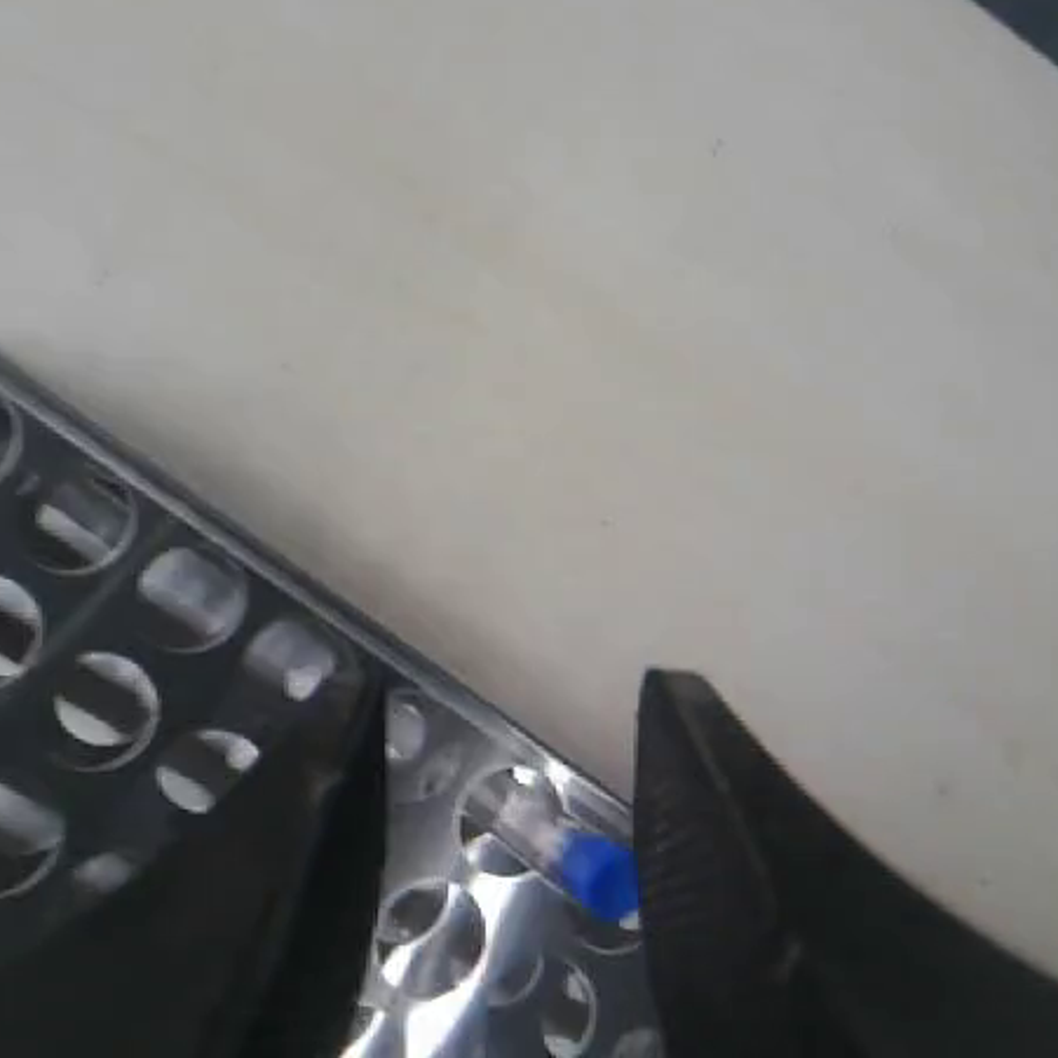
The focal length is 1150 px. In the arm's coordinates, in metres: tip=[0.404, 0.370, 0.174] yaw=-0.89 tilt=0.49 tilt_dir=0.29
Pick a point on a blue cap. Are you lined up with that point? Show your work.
Blue cap: at (597, 869)
Going straight down, the gripper lands at: (399, 656)
Error right in the picture ≈ 0.030 m
Error up in the picture ≈ -0.032 m
Picture right, in the arm's axes = (cos(yaw), sin(yaw)) = (cos(-0.89), sin(-0.89)) = (0.629, -0.777)
Picture up, in the arm's axes = (-sin(yaw), cos(yaw)) = (0.777, 0.629)
Move = error right · picture right + error up · picture up = 0.030 · (0.629, -0.777) + (-0.032) · (0.777, 0.629) = (-0.006, -0.043) m
Target = tip + move = (0.404, 0.370) + (-0.006, -0.043) = (0.398, 0.327) m
Distance to move = √((-0.006)² + (-0.043)²) = 0.043 m
Lined up (within 0.02 m)? 0.043 ≥ 0.02, so no
